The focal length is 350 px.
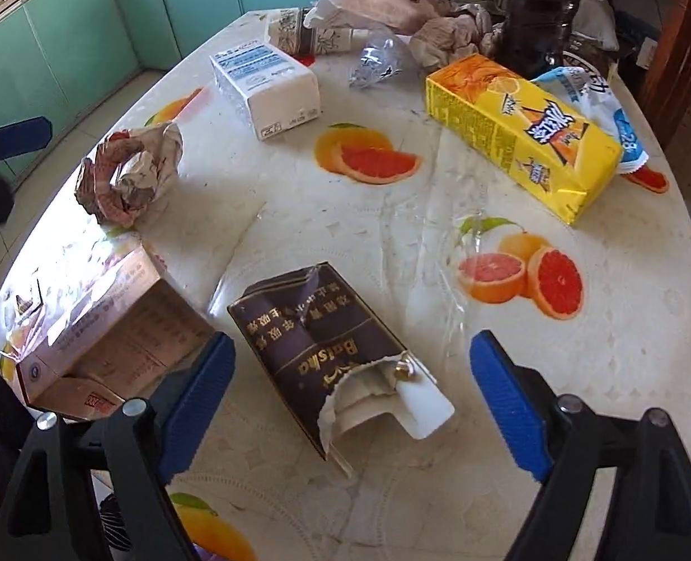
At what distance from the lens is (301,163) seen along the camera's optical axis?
0.693ft

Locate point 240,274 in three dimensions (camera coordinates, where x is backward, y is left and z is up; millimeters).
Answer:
(-176, 55, 2)

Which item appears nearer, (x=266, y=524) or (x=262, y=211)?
(x=266, y=524)

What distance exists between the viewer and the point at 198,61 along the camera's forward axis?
1.008 feet

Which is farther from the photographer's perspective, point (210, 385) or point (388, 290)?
point (388, 290)

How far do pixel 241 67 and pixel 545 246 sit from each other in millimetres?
242

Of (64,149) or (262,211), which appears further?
(64,149)

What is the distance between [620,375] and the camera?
5.25 inches

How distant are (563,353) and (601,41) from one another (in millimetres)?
661

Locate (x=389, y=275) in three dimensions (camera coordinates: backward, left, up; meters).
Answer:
(-0.171, -0.022, 0.002)

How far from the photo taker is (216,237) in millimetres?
188

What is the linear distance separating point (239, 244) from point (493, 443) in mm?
163

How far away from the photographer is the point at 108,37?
1007mm

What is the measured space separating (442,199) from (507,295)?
0.223ft

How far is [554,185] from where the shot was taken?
166 mm

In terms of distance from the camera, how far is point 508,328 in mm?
153

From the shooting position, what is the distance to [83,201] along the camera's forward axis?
0.600ft

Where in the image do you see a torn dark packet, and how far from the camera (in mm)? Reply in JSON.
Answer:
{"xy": [323, 357], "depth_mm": 123}
